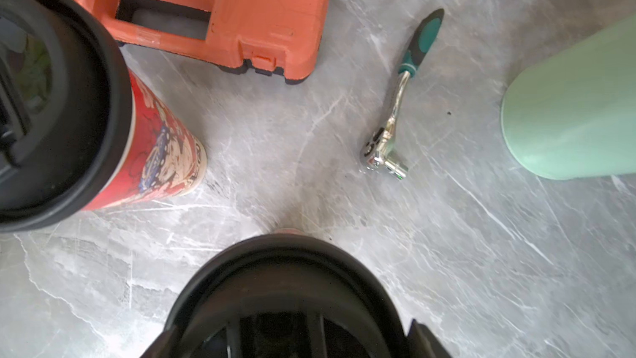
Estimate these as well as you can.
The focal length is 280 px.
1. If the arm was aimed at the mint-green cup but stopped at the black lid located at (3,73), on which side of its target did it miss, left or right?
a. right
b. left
b
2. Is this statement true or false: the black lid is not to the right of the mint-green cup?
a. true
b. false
a
